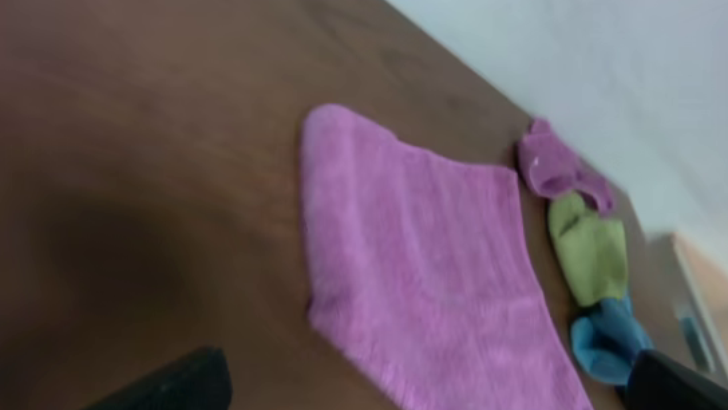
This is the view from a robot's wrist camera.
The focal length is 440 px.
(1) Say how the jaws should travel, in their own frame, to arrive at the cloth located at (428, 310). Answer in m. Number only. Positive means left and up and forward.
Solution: [-0.004, -0.142, 0.202]
